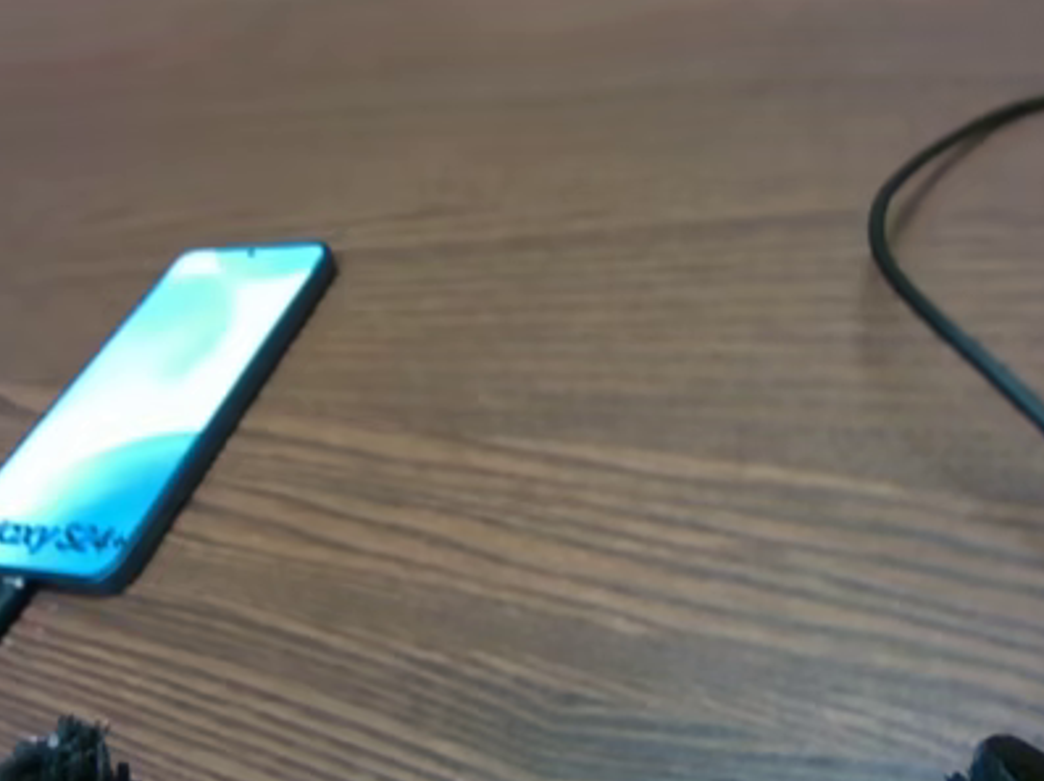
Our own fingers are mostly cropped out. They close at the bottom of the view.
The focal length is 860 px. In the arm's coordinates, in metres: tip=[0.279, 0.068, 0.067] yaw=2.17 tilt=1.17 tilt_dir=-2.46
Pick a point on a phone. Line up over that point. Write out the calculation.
Phone: pixel (64, 524)
Where the gripper would land: below the image
Error right in the image ≈ -0.166 m
Error up in the image ≈ 0.119 m
Image right, in the arm's axes = (cos(yaw), sin(yaw)) = (cos(2.17), sin(2.17)) = (-0.564, 0.826)
Image up, in the arm's axes = (-sin(yaw), cos(yaw)) = (-0.826, -0.564)
Move = error right × image right + error up × image up = -0.166 × (-0.564, 0.826) + 0.119 × (-0.826, -0.564) = (-0.005, -0.204) m
Goal = tip + move = (0.279, 0.068) + (-0.005, -0.204) = (0.274, -0.136) m
Distance to move = √((-0.005)² + (-0.204)²) = 0.204 m
Lined up before the move (within 0.02 m)? 0.204 ≥ 0.02, so no
